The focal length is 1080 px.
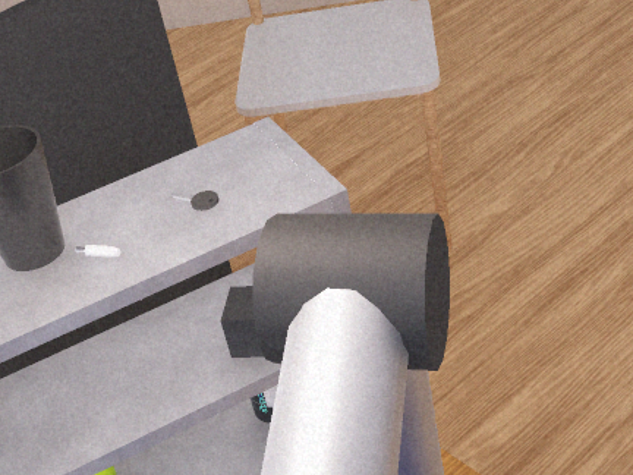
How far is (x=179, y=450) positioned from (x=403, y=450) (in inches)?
17.75

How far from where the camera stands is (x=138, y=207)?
0.935 metres

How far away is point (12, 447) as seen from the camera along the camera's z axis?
0.946 meters

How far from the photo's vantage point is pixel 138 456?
1123 mm

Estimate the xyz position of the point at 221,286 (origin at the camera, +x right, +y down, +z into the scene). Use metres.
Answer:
(-0.094, 0.049, 1.076)

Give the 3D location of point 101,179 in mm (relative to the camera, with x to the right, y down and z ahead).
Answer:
(-258, -70, 1292)

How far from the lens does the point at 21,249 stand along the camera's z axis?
0.871 meters

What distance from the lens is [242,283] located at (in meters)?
1.074

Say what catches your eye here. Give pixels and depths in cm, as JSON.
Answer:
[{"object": "key", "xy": [200, 200], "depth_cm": 92.2}, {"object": "cup", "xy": [10, 194], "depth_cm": 83.3}]

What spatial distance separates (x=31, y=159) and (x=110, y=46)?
43.0 cm

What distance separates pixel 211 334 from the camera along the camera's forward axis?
1021 mm

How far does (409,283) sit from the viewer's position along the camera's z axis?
623 millimetres

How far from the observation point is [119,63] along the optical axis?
49.15 inches
